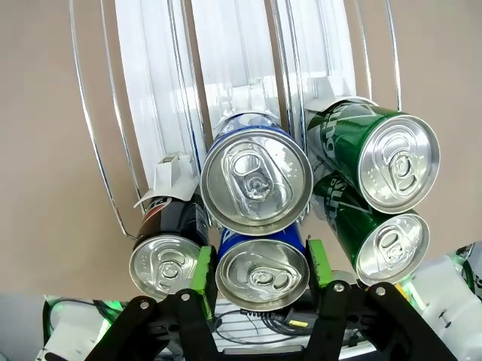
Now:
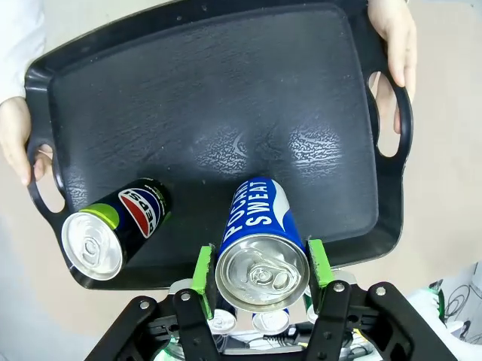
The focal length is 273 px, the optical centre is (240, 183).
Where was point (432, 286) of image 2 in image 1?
[461, 252]
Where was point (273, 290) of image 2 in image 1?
moved
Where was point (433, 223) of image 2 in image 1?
out of view
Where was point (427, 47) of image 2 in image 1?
out of view
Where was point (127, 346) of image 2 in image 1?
on the gripper
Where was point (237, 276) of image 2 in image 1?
moved
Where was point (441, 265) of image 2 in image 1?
out of view
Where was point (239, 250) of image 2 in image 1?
moved
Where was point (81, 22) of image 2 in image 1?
out of view
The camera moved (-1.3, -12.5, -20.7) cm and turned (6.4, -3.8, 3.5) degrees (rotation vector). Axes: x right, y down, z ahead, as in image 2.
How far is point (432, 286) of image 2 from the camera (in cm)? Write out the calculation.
In image 1: (461, 252)
Lens distortion: too large to triangulate
Depth ≈ 62.6 cm
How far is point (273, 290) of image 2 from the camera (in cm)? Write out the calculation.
In image 1: it moved, so can't triangulate
Depth ≈ 13.1 cm
